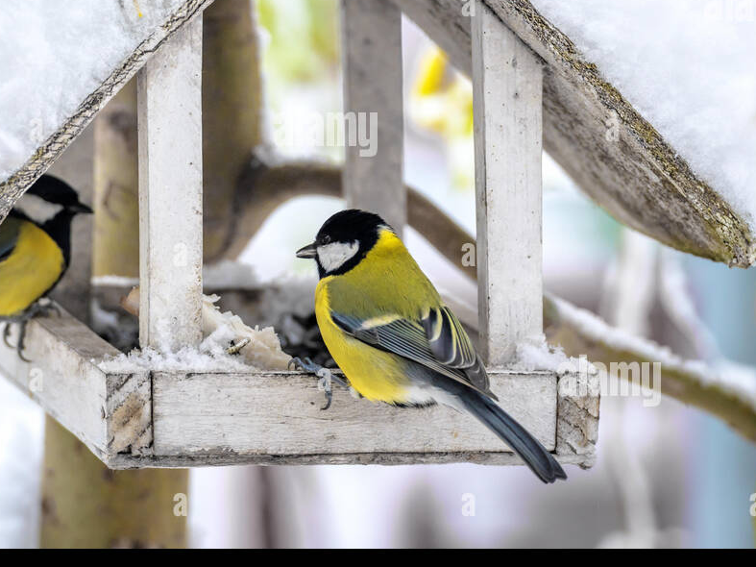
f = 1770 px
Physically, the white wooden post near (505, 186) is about 14.2 centimeters in length.
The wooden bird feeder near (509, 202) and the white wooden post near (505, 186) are 0.6 centimeters apart.
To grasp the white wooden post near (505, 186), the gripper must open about 2.5 centimeters.
